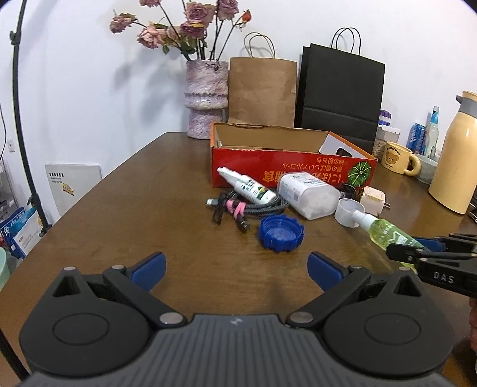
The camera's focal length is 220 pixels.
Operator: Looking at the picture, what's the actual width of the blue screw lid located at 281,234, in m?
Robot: 0.054 m
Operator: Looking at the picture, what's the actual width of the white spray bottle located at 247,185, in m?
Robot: 0.029 m
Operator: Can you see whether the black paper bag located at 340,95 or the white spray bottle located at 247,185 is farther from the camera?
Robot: The black paper bag
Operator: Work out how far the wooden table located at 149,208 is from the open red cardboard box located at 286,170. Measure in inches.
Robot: 9.1 in
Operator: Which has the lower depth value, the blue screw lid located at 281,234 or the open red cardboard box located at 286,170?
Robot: The blue screw lid
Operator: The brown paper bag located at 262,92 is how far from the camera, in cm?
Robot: 60.7 cm
